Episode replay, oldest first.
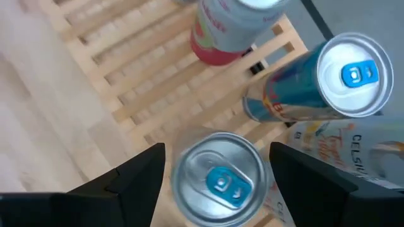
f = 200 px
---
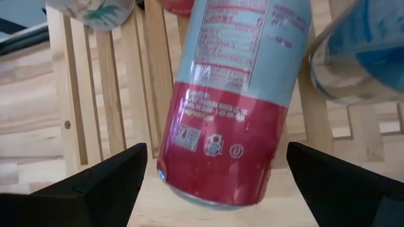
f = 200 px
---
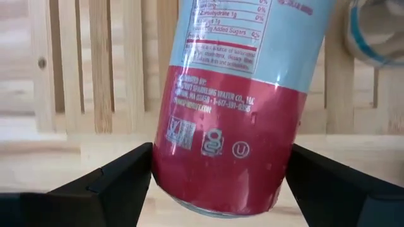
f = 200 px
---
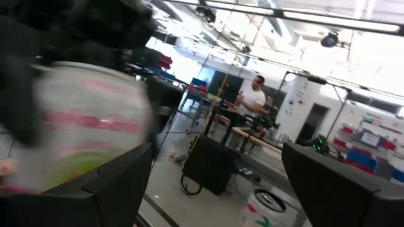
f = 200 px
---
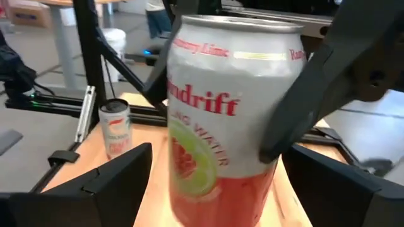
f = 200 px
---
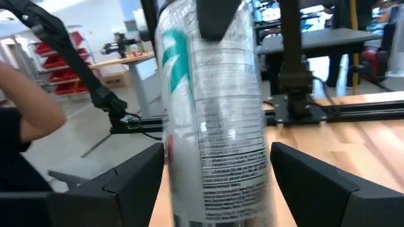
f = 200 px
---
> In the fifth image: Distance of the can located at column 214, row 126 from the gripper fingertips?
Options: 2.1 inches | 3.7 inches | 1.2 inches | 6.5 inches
1.2 inches
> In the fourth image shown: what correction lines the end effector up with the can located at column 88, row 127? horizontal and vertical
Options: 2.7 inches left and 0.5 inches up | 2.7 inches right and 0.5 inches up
2.7 inches left and 0.5 inches up
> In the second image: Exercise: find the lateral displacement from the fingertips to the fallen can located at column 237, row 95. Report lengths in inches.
0.2 inches right
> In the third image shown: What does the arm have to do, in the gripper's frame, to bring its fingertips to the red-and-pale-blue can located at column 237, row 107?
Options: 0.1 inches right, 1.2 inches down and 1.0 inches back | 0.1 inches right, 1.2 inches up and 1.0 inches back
0.1 inches right, 1.2 inches up and 1.0 inches back
